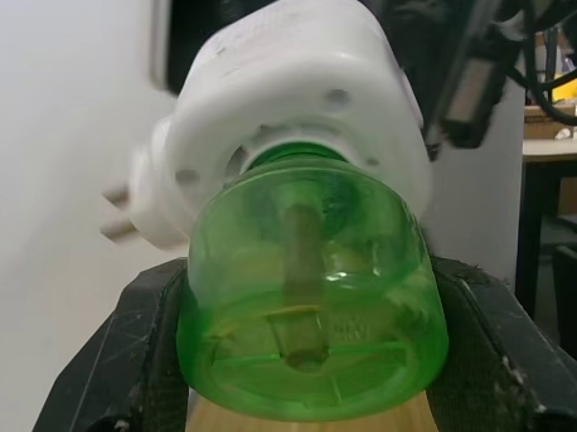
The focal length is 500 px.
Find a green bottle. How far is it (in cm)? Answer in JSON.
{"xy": [313, 321], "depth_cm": 7.0}
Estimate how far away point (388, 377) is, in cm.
7.6
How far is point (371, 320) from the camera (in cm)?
7.0
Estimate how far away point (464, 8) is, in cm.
14.4
